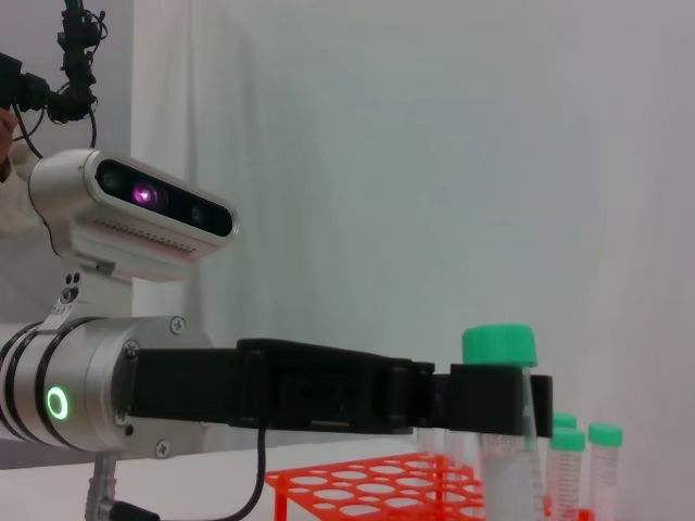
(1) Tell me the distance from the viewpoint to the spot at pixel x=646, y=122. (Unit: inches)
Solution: 22.3 inches
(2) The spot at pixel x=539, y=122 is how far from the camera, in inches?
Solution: 25.5 inches
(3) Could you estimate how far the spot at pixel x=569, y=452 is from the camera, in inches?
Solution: 16.5 inches
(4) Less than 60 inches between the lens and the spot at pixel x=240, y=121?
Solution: yes
